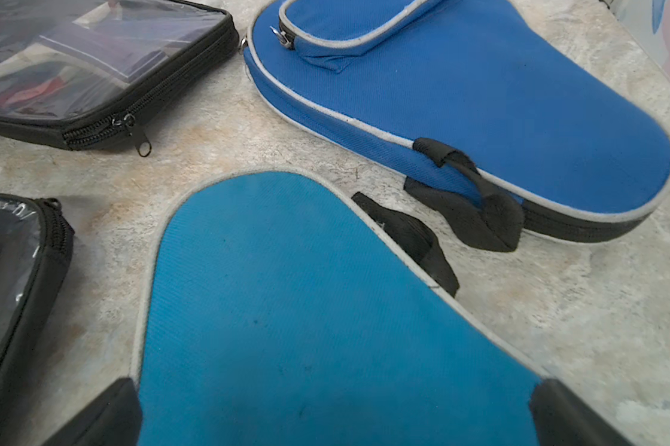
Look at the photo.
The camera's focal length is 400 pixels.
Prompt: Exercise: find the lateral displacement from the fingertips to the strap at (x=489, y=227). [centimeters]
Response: right by 7.2

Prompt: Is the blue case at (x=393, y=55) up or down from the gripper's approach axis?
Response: up

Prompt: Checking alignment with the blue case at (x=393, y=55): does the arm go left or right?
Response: right

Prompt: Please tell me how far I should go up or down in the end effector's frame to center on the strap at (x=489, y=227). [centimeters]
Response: down by 3.2

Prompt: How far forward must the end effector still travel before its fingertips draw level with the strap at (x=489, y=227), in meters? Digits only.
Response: 0.116

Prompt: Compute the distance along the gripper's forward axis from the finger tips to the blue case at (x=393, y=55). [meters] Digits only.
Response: 0.221

